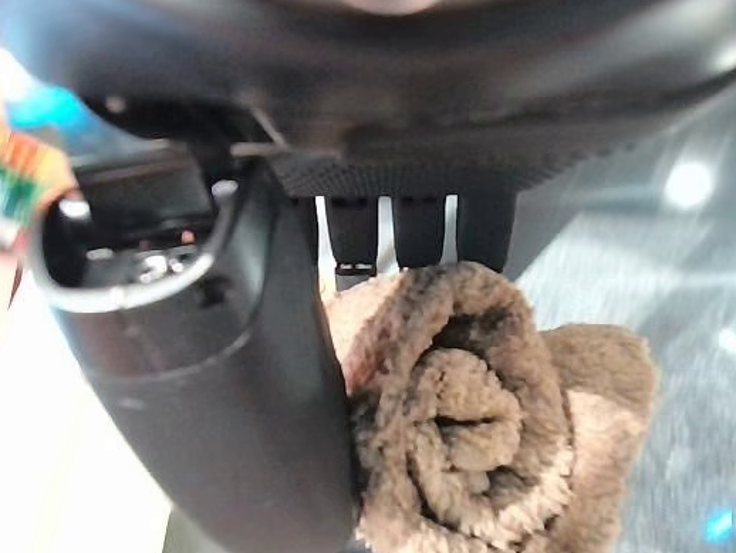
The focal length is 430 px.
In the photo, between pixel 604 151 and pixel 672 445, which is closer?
pixel 604 151

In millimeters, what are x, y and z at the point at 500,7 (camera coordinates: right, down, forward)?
(13, -26, 43)

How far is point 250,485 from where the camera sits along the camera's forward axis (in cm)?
6.3

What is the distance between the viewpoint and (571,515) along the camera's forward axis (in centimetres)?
7.3

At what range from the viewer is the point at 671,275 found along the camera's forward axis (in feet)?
0.500

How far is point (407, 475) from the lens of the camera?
0.226 feet

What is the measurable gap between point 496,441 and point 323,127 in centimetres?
5.6

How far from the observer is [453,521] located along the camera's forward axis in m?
0.069

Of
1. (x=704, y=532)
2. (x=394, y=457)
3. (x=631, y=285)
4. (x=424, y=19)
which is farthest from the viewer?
(x=631, y=285)

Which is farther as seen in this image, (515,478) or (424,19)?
(515,478)

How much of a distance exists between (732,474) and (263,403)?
140 mm

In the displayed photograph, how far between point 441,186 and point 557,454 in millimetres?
52

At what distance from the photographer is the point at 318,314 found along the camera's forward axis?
65 mm

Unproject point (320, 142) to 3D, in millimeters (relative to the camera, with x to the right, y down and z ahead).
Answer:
(-6, -17, 56)

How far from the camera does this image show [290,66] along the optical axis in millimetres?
47

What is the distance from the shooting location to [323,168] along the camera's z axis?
70mm

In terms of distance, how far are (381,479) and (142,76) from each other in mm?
64

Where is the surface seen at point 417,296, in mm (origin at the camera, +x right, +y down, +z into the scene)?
(9, 4, 76)

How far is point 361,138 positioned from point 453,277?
0.032m

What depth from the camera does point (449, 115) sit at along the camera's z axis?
0.171ft

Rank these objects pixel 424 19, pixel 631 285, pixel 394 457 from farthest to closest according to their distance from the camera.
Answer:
pixel 631 285
pixel 394 457
pixel 424 19

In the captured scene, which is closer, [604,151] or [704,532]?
[604,151]

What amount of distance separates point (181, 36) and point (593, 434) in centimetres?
8.8
